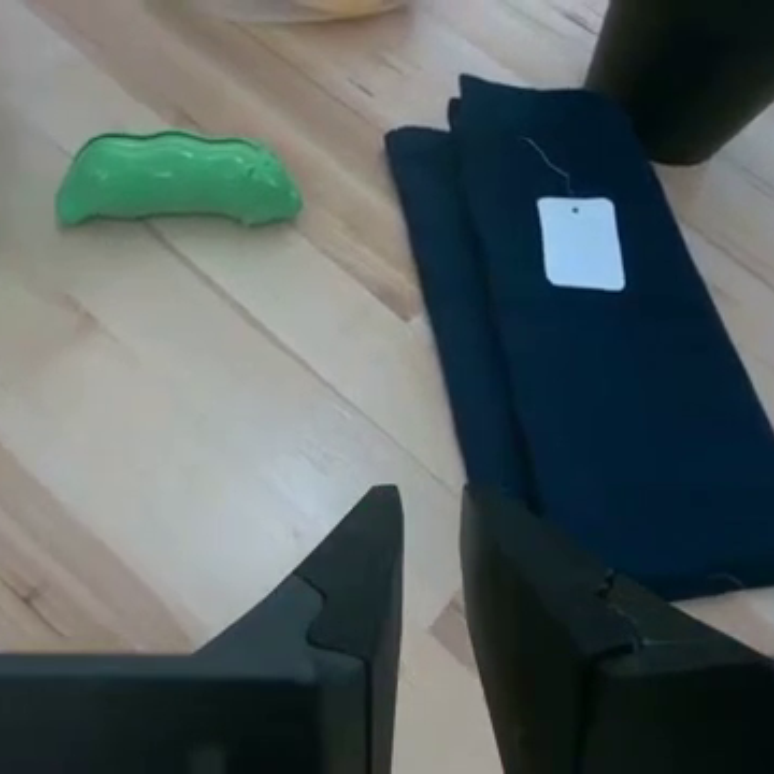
Operator: Which way does the white label located at column 585, row 267 travel if it's shoved inward, toward the photo's middle, right or left?
Robot: Left
Operator: If someone meant to list the white label located at column 585, row 267 and the lumpy green toy pea pod located at column 170, row 173 from left to right but mistakenly went right to left, which would they name first, the lumpy green toy pea pod located at column 170, row 173 or the white label located at column 585, row 267?
Robot: The white label
